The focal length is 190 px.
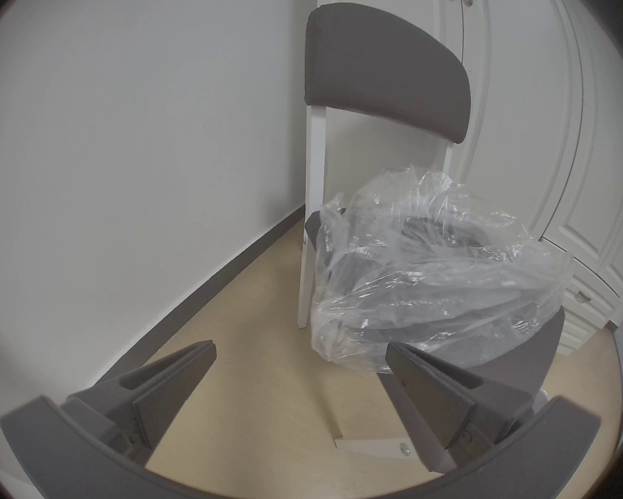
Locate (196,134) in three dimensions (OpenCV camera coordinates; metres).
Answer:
(-0.312, -0.319, 0.415)

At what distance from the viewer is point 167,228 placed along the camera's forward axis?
43.2 centimetres

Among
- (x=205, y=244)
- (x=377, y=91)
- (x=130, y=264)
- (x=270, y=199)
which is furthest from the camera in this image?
(x=270, y=199)

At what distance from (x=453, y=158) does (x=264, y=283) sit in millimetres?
771

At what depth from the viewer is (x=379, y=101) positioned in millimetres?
242

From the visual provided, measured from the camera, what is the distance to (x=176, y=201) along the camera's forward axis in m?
0.44

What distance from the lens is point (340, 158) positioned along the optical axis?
0.56 metres

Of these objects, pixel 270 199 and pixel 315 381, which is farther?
pixel 270 199

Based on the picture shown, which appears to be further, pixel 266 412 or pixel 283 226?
pixel 283 226

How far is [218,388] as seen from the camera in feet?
1.36

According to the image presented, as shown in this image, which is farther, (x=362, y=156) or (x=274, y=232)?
(x=274, y=232)

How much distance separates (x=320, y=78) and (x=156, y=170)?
0.42 m

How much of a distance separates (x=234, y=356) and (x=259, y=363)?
0.280 feet

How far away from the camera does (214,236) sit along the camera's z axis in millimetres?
614

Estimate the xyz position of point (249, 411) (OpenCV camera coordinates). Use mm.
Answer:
(-155, 426, 380)

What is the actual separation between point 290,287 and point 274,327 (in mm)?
189

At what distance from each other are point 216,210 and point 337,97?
513 mm

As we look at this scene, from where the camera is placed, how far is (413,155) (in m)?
0.46

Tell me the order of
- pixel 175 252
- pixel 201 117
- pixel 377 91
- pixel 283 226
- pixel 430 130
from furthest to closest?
pixel 283 226 → pixel 175 252 → pixel 201 117 → pixel 430 130 → pixel 377 91

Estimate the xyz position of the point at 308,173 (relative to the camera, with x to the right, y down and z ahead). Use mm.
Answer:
(-4, -130, 307)

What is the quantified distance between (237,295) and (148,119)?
63.3 centimetres

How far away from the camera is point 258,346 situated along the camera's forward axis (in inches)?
21.09

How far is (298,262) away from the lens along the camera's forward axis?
2.846 feet
